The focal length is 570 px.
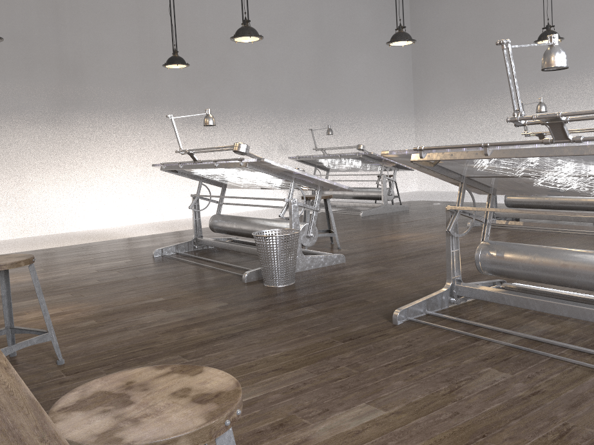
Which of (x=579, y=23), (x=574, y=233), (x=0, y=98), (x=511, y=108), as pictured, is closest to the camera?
(x=574, y=233)

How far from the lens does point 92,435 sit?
33.6 inches

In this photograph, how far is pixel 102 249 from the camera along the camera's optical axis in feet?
20.9

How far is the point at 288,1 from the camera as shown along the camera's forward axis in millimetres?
10344

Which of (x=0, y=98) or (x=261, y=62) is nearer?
(x=0, y=98)

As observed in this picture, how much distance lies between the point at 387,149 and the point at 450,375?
10.1 meters

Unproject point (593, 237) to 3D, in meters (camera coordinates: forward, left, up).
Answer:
(5.31, -2.75, -0.14)

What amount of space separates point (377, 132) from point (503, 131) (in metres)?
2.51

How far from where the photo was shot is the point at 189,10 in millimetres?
9195

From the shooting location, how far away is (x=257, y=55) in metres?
10.0

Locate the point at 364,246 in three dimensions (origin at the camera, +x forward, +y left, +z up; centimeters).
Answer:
(558, -66, -23)

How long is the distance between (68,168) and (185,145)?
188 cm

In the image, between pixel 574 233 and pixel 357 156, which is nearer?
pixel 574 233

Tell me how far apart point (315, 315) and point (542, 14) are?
29.1 feet

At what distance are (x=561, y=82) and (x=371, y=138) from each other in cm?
371

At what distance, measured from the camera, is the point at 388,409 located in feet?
6.72

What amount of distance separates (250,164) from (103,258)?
2288 mm

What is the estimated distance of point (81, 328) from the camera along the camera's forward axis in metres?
3.30

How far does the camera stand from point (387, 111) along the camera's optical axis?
1201 centimetres

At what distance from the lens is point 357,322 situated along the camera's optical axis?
3.10 meters

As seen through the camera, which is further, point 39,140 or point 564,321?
point 39,140

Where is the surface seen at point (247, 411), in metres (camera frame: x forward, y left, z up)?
(2.11, 0.18, -0.68)

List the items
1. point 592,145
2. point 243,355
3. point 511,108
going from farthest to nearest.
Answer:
point 511,108, point 243,355, point 592,145
